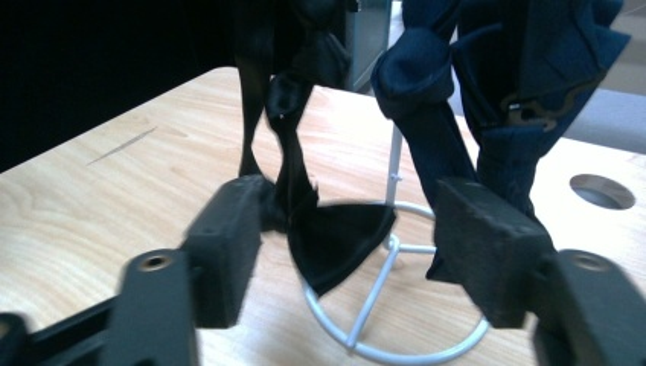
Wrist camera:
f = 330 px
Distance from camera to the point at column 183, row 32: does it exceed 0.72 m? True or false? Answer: true
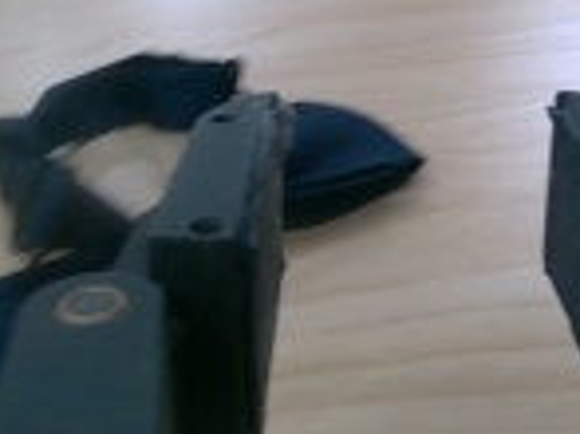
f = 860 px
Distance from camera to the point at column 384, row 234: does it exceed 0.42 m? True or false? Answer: false
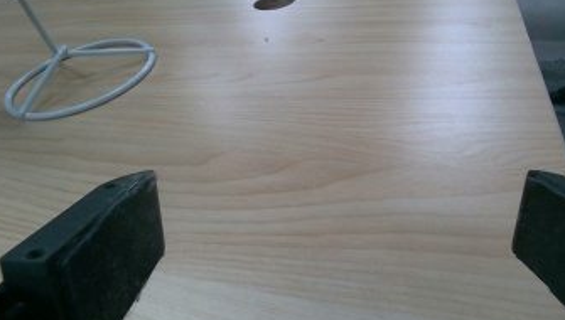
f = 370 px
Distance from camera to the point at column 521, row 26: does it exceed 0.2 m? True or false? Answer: true
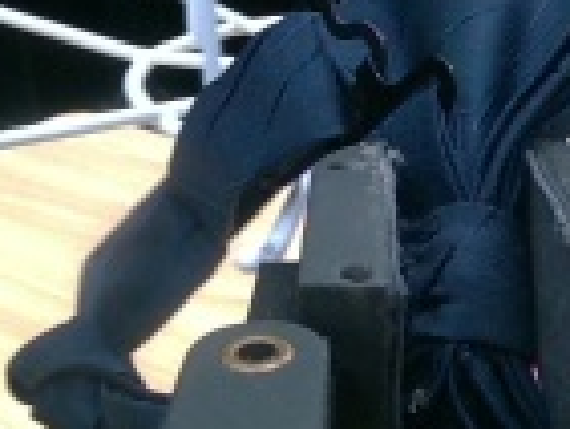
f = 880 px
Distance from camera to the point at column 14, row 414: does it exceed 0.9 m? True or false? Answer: false
